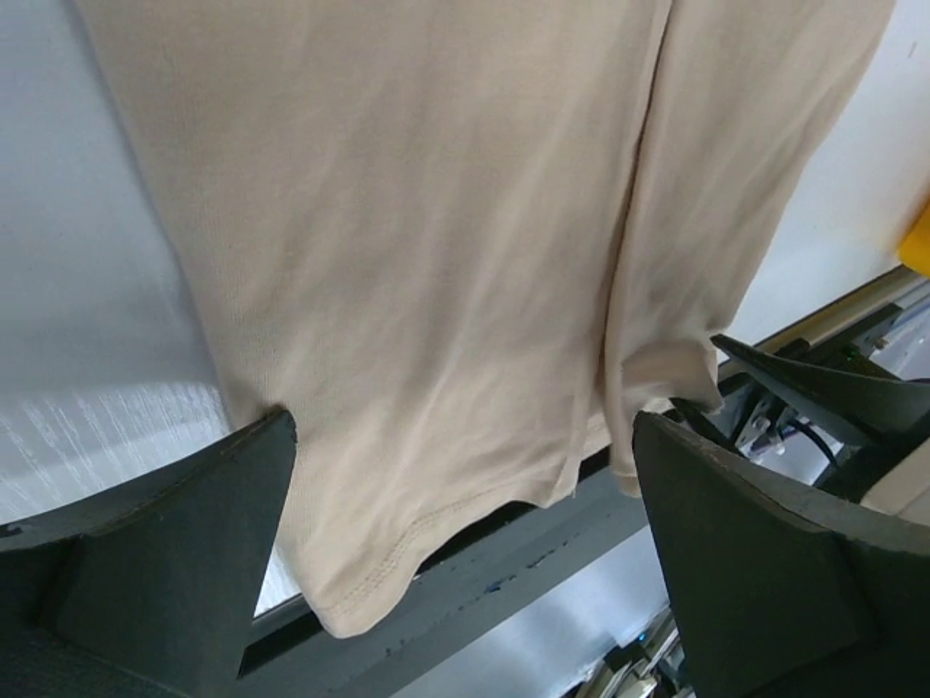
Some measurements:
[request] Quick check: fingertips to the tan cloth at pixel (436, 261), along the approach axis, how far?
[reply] 1.7 in
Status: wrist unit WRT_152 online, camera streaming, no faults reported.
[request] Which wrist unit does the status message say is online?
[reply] WRT_152
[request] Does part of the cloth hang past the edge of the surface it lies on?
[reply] Yes, part of the cloth hangs over the edge.
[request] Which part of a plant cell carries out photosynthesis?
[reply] The chloroplast
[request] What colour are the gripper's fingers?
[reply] Black or dark grey
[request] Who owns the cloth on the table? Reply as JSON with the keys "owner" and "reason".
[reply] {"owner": null, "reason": "The photo can't show who owns the cloth."}
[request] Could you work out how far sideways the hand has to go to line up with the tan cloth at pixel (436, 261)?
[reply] left 0.2 in
